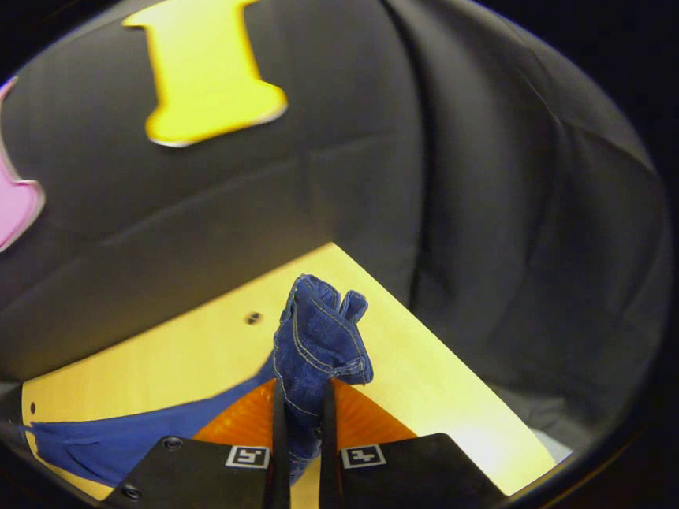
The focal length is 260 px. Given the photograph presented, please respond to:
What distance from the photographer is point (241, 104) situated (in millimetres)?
242

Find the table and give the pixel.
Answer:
(200, 347)

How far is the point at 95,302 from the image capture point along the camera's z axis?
244 mm

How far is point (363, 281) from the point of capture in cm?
41.0

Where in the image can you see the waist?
[316, 339]

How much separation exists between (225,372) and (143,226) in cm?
25.6

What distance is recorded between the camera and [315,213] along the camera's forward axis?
1.443ft

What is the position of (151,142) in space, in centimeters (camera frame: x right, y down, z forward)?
(-20.3, -15.3, 20.1)

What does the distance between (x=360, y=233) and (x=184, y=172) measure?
1.206 ft

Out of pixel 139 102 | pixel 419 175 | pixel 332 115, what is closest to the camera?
pixel 139 102

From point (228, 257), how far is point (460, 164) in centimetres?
46.0

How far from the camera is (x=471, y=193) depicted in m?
0.437

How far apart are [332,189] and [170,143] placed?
0.275 m

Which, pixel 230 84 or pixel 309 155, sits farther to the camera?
pixel 309 155

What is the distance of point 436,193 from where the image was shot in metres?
0.487

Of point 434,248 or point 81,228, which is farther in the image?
point 434,248

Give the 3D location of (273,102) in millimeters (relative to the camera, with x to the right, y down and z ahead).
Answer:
(-74, -226, 265)

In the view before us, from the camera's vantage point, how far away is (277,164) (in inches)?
13.05

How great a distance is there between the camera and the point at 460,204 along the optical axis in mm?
462
